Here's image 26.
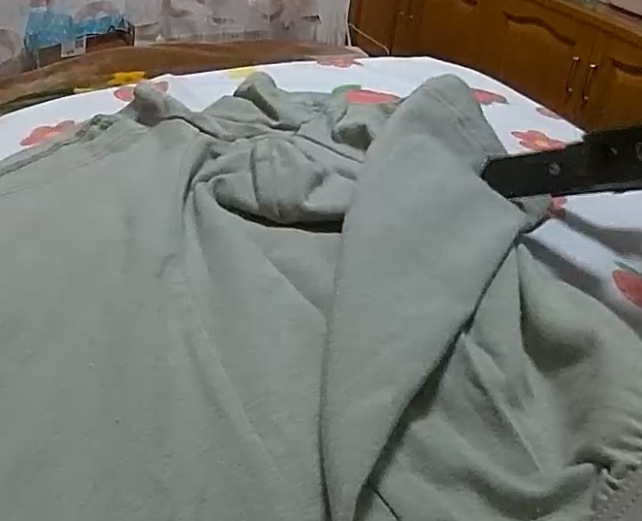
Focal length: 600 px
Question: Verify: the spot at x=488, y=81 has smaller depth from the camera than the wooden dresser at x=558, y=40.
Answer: Yes.

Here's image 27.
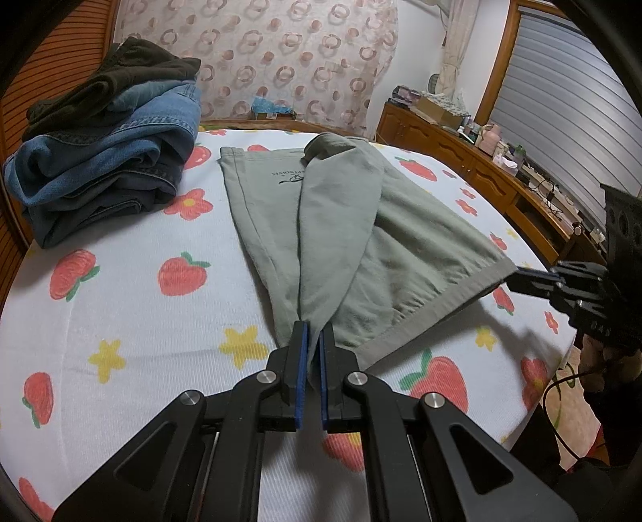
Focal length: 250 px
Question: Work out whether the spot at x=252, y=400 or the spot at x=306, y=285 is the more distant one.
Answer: spot at x=306, y=285

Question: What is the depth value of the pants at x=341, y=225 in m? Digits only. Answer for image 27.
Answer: 0.182

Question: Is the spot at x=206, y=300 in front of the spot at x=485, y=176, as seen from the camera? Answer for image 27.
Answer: Yes.

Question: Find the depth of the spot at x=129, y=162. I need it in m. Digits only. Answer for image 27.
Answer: 0.137

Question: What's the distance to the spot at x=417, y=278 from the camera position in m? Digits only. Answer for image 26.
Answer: 0.194

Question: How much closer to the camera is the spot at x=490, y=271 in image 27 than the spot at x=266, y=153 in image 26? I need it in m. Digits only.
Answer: 0.113

